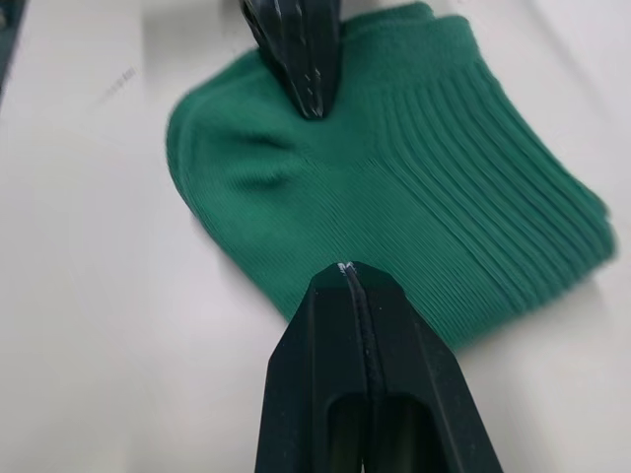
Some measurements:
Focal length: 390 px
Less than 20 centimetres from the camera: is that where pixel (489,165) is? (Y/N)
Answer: Y
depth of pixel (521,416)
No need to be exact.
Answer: 10 centimetres
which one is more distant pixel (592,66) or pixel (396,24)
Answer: pixel (592,66)
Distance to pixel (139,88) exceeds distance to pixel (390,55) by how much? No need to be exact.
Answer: 2 centimetres
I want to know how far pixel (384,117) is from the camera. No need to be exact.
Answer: 12 centimetres
